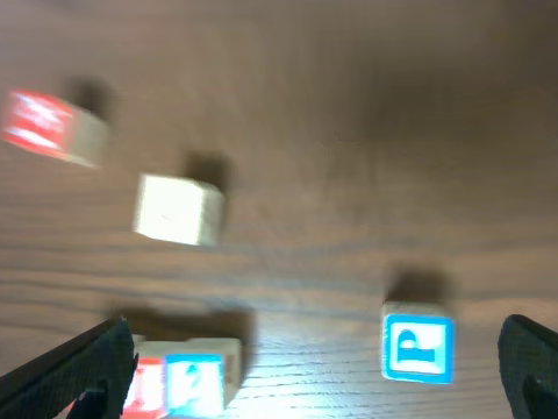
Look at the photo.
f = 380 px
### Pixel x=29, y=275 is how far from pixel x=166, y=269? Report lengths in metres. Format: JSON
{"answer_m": 0.096}

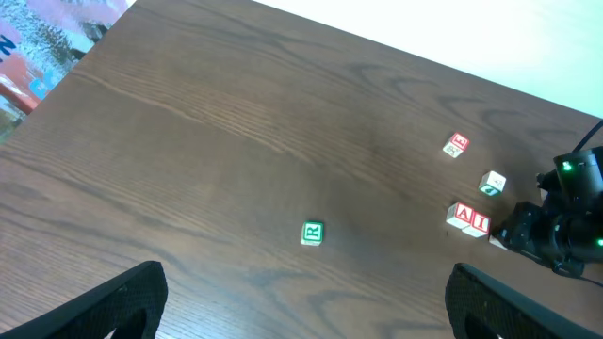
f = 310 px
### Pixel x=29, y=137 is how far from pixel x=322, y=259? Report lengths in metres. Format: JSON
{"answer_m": 0.548}

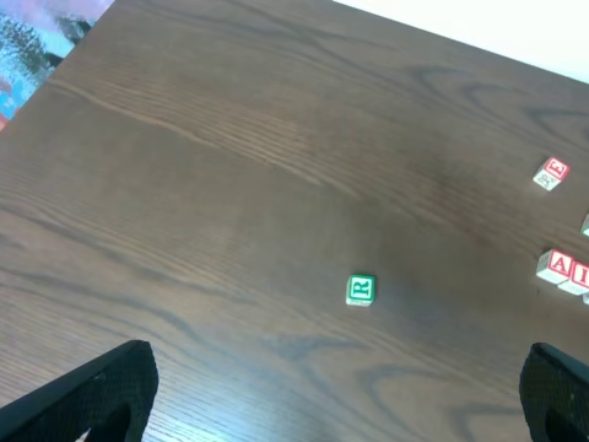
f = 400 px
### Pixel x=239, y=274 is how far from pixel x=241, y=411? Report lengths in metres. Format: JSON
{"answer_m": 0.158}

